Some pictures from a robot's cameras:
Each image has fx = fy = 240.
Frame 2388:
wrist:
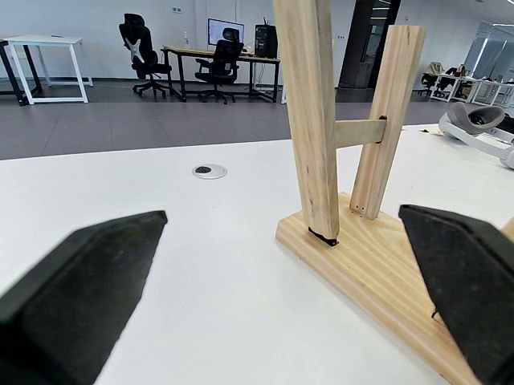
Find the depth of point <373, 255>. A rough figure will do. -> About 0.26 m
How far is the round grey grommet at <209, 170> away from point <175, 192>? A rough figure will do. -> About 0.08 m
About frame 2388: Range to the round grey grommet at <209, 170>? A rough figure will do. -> About 0.43 m
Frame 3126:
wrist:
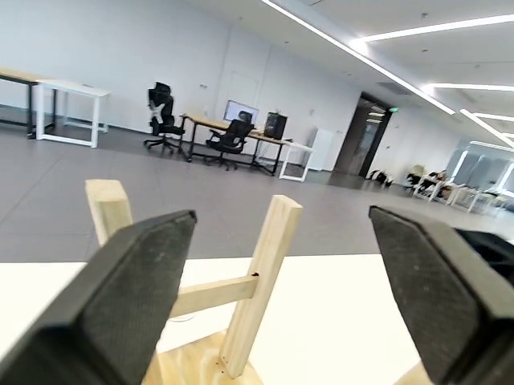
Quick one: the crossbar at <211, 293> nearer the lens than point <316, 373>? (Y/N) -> Y
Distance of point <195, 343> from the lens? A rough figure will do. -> About 0.29 m
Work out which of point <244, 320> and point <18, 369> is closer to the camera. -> Point <18, 369>
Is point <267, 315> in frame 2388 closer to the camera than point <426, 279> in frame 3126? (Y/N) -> N
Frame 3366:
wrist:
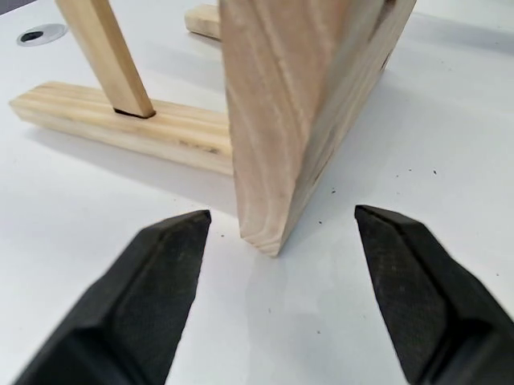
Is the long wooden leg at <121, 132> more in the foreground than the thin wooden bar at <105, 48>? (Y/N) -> N
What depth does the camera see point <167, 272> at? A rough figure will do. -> About 0.07 m
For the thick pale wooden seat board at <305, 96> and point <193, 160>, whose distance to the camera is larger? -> Point <193, 160>
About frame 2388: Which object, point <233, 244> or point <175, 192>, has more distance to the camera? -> Point <175, 192>
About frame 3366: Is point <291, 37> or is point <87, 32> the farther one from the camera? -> Point <87, 32>
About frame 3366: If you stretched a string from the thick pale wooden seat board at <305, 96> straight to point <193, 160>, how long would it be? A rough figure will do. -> About 0.12 m
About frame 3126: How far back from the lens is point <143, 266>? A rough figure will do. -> About 0.06 m
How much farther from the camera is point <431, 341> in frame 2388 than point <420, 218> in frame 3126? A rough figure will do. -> 0.12 m
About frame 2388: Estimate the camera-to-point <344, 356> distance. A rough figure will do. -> About 0.19 m
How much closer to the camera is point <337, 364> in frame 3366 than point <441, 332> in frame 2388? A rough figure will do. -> 0.08 m
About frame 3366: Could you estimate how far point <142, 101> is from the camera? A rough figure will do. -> About 0.16 m
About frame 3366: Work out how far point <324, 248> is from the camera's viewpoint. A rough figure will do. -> About 0.14 m
